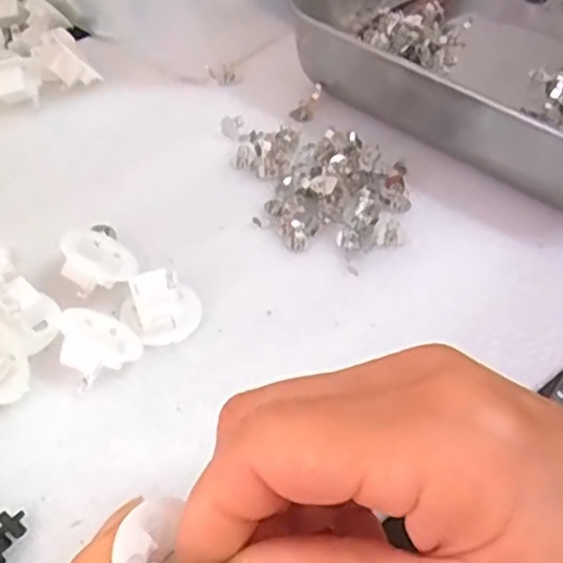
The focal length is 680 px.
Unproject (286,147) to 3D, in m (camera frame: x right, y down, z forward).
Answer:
(0.002, -0.066, 0.345)

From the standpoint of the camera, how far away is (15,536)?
0.704 feet

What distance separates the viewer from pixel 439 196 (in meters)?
0.330

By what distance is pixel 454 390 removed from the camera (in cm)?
13.3

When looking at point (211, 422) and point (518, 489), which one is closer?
point (518, 489)

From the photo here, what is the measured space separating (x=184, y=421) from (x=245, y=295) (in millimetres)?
63

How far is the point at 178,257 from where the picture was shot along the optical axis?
298mm

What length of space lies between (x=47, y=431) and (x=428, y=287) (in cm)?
16.5

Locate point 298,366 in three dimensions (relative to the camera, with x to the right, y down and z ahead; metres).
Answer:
(0.007, 0.033, 0.264)

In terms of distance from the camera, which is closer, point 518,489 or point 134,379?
point 518,489

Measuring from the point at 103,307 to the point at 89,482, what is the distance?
0.251ft

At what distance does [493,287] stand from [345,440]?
0.180 m

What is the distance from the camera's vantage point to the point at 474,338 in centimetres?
27.7

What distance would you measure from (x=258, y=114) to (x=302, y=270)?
0.106 m

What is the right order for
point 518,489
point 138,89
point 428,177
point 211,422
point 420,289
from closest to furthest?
point 518,489, point 211,422, point 420,289, point 428,177, point 138,89

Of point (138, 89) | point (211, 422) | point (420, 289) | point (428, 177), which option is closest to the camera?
point (211, 422)

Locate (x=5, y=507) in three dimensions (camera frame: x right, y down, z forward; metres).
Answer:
(-0.092, 0.076, 0.220)

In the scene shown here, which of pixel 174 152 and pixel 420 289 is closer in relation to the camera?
pixel 420 289

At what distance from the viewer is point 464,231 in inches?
12.43

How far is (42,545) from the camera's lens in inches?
8.47

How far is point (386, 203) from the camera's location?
0.323m

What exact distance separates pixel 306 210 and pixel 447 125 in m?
0.079

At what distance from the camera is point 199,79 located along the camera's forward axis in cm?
38.0
